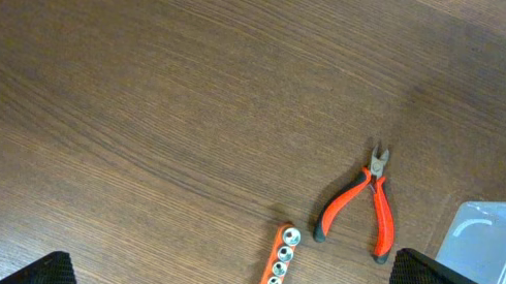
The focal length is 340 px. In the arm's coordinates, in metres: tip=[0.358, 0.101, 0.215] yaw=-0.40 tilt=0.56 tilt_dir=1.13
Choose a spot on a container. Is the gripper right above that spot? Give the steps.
Container: pixel (504, 242)
Going straight down, the gripper lands at: (228, 209)
Gap right in the picture ≈ 0.211 m
Gap up in the picture ≈ -0.018 m
Picture right, in the arm's axes = (cos(yaw), sin(yaw)) = (cos(-0.40), sin(-0.40)) = (0.921, -0.389)
Picture up, in the arm's axes = (-sin(yaw), cos(yaw)) = (0.389, 0.921)
Move = gap right * picture right + gap up * picture up = 0.211 * (0.921, -0.389) + (-0.018) * (0.389, 0.921) = (0.187, -0.099) m
Goal = tip + move = (0.358, 0.101) + (0.187, -0.099) = (0.545, 0.002) m
Length of the move = sqrt(0.187^2 + (-0.099)^2) = 0.212 m
Lined up (within 0.02 m)? 0.212 >= 0.02, so no
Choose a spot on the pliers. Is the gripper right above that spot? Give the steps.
Pliers: pixel (371, 178)
Going straight down, the gripper lands at: (228, 209)
Gap right in the picture ≈ 0.137 m
Gap up in the picture ≈ 0.032 m
Picture right, in the arm's axes = (cos(yaw), sin(yaw)) = (cos(-0.40), sin(-0.40)) = (0.921, -0.389)
Picture up, in the arm's axes = (-sin(yaw), cos(yaw)) = (0.389, 0.921)
Move = gap right * picture right + gap up * picture up = 0.137 * (0.921, -0.389) + 0.032 * (0.389, 0.921) = (0.139, -0.024) m
Goal = tip + move = (0.358, 0.101) + (0.139, -0.024) = (0.497, 0.077) m
Length of the move = sqrt(0.139^2 + (-0.024)^2) = 0.141 m
Lined up (within 0.02 m)? 0.141 >= 0.02, so no
